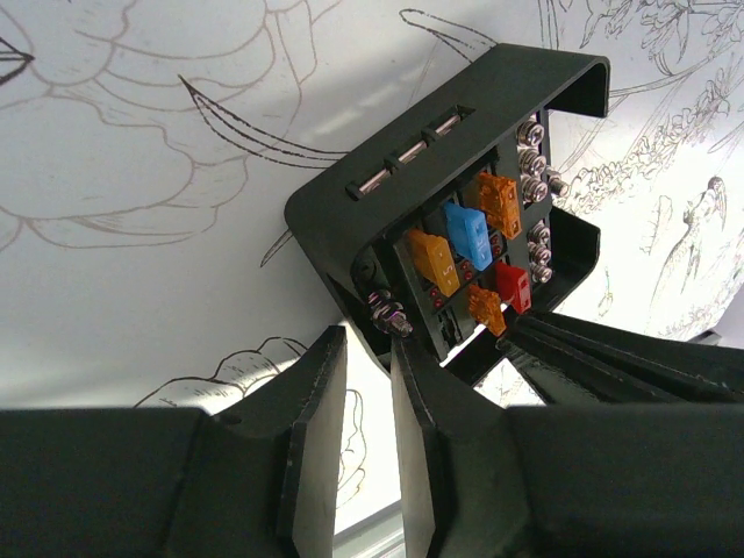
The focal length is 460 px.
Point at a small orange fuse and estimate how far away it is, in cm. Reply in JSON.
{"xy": [496, 191], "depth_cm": 11.8}
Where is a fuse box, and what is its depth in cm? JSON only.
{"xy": [435, 223], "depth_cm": 11.8}
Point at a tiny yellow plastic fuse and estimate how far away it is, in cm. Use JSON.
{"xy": [433, 256], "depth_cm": 11.1}
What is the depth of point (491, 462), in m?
0.04
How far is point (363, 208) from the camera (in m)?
0.10
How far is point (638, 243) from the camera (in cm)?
28.0
